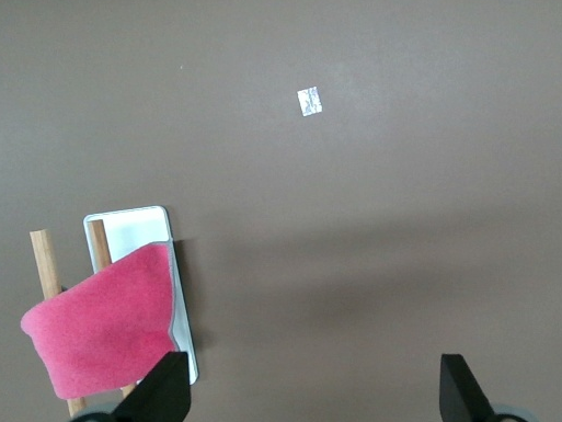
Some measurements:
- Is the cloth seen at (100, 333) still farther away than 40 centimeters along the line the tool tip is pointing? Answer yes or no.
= no
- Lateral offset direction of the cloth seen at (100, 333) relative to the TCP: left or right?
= left
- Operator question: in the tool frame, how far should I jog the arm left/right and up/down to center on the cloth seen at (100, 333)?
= left 24.0 centimeters; down 9.7 centimeters
